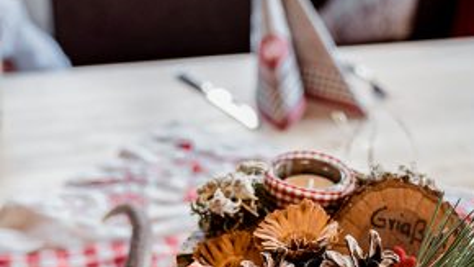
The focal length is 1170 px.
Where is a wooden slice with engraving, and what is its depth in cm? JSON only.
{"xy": [393, 213], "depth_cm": 81.3}
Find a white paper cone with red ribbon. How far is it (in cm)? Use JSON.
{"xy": [290, 41], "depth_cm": 128.9}
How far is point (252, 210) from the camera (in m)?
0.802
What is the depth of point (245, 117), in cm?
131.0
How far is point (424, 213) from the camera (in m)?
0.807
